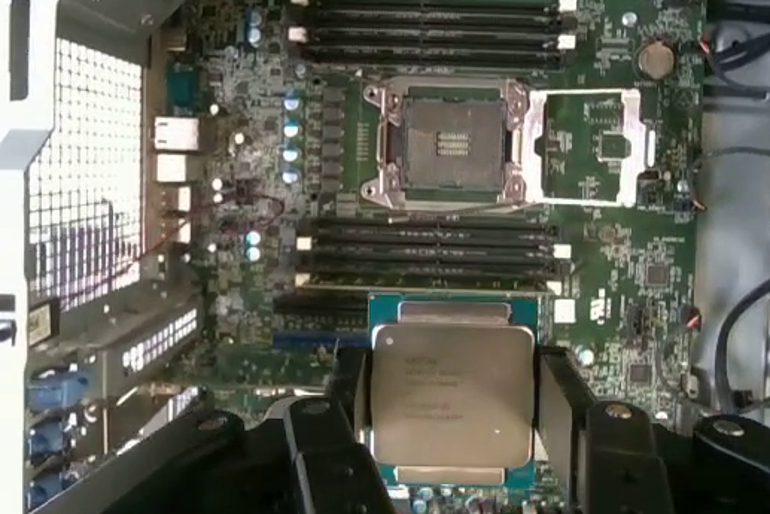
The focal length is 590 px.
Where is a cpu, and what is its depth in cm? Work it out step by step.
Location: (453, 395)
Edge pixels: (450, 485), (453, 302)
Apparent size = √((453 − 450)² + (485 − 302)²) = 183 px
Actual size ≈ 4.9 cm
Depth = focal length × actual size / apparent size = 590 × 4.9 / 183 = 15.8 cm
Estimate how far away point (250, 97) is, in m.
0.339
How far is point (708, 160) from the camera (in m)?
0.354
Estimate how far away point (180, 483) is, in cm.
9.1
